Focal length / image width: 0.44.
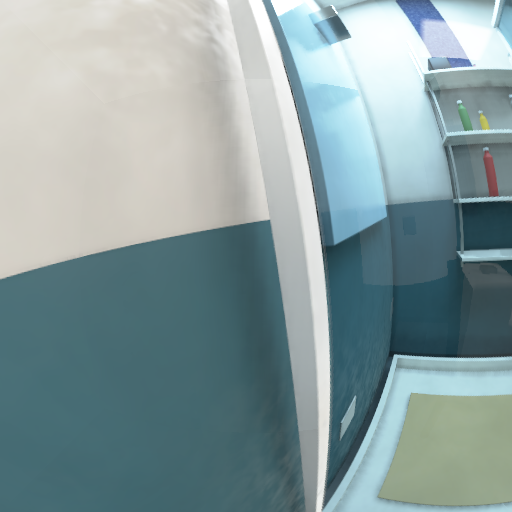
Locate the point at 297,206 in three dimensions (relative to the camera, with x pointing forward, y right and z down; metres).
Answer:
(0.164, 0.031, -0.037)

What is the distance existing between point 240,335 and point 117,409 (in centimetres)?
12.6

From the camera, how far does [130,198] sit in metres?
0.128

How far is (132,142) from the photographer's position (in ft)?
0.414

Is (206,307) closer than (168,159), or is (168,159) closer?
(168,159)

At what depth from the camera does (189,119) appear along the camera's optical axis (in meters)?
0.162

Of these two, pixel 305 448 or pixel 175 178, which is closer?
pixel 175 178

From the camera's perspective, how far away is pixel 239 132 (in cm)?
20.9

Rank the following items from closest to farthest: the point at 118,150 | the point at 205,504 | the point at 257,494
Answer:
the point at 118,150, the point at 205,504, the point at 257,494

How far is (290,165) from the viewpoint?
15.9 centimetres

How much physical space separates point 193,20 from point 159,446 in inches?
16.85

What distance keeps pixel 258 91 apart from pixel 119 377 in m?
0.243

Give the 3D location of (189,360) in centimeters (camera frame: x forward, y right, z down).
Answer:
(15.7, -5.2, 8.1)

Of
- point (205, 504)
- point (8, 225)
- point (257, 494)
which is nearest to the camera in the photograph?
point (8, 225)

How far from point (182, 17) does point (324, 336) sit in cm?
37.5

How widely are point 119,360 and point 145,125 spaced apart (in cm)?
16.4

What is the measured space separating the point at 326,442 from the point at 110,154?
1.278 ft

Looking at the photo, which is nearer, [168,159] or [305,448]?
[168,159]

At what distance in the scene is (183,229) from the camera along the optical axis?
0.161 m

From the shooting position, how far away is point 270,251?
0.239 metres

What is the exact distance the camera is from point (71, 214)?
0.323 ft

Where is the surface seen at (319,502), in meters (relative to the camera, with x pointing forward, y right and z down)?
(0.256, 0.135, 0.526)

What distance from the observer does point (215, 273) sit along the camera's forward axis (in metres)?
0.182
